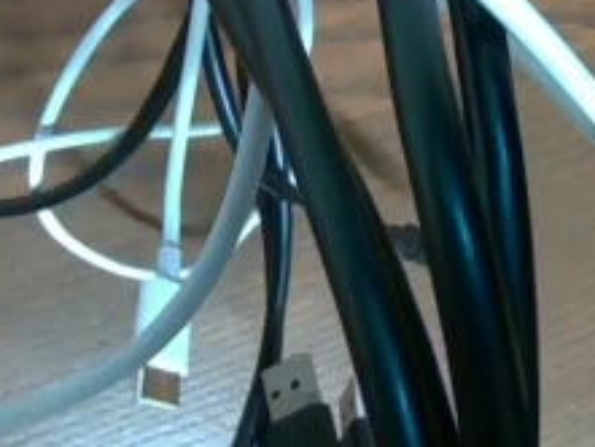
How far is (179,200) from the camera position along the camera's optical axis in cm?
28.5

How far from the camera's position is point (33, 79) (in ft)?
0.902

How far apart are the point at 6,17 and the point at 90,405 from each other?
116 mm

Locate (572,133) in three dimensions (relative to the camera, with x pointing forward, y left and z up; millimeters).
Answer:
(315, -103, 34)

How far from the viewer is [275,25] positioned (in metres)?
0.082

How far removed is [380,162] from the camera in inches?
11.79

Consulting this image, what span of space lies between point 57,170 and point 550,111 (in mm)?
168

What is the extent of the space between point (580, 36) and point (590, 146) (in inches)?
1.65

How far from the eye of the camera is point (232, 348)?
0.954 ft

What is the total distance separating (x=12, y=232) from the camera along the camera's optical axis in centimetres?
27.6

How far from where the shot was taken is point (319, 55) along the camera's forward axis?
0.293m

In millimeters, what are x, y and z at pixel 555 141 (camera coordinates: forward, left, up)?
(314, -96, 31)

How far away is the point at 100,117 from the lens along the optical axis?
0.917 ft

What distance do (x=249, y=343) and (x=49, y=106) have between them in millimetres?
93

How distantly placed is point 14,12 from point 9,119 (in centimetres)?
3.1

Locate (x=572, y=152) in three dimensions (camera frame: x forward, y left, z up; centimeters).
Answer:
(31.6, -10.3, 2.7)

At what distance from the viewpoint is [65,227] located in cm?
27.9
